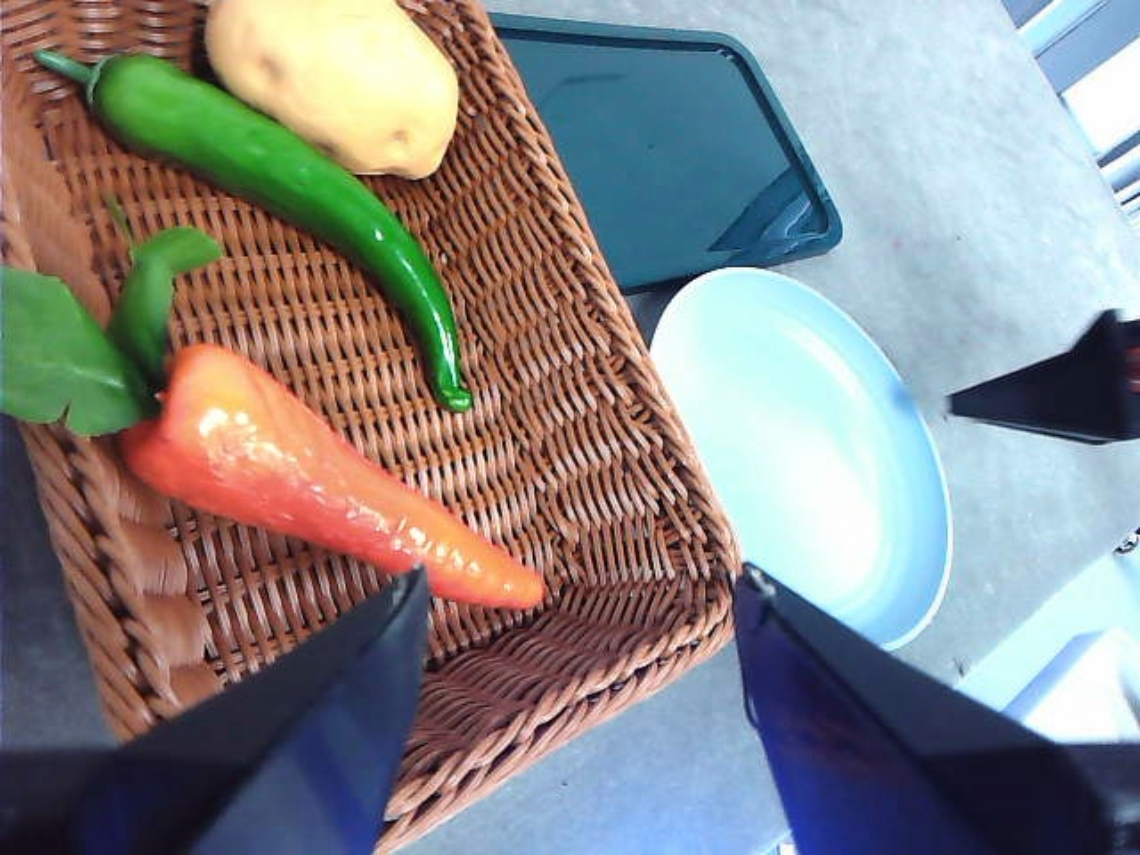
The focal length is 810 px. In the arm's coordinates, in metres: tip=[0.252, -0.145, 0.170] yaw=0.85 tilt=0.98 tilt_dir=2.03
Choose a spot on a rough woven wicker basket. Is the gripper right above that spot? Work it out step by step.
Rough woven wicker basket: at (588, 428)
Going straight down, the gripper lands at: (333, 736)
Gap right in the picture ≈ 0.070 m
Gap up in the picture ≈ 0.111 m
Picture right, in the arm's axes = (cos(yaw), sin(yaw)) = (cos(0.85), sin(0.85)) = (0.660, 0.751)
Picture up, in the arm's axes = (-sin(yaw), cos(yaw)) = (-0.751, 0.660)
Move = gap right × picture right + gap up × picture up = 0.070 × (0.660, 0.751) + 0.111 × (-0.751, 0.660) = (-0.037, 0.126) m
Goal = tip + move = (0.252, -0.145) + (-0.037, 0.126) = (0.215, -0.019) m
Length of the move = √((-0.037)² + 0.126²) = 0.131 m
Lined up (within 0.02 m)? 0.131 ≥ 0.02, so no
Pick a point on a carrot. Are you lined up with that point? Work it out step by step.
Carrot: at (314, 472)
Going straight down, the gripper lands at: (333, 736)
Gap right in the picture ≈ -0.029 m
Gap up in the picture ≈ 0.059 m
Picture right, in the arm's axes = (cos(yaw), sin(yaw)) = (cos(0.85), sin(0.85)) = (0.660, 0.751)
Picture up, in the arm's axes = (-sin(yaw), cos(yaw)) = (-0.751, 0.660)
Move = gap right × picture right + gap up × picture up = -0.029 × (0.660, 0.751) + 0.059 × (-0.751, 0.660) = (-0.063, 0.017) m
Goal = tip + move = (0.252, -0.145) + (-0.063, 0.017) = (0.189, -0.128) m
Length of the move = √((-0.063)² + 0.017²) = 0.065 m
Lined up (within 0.02 m)? 0.065 ≥ 0.02, so no
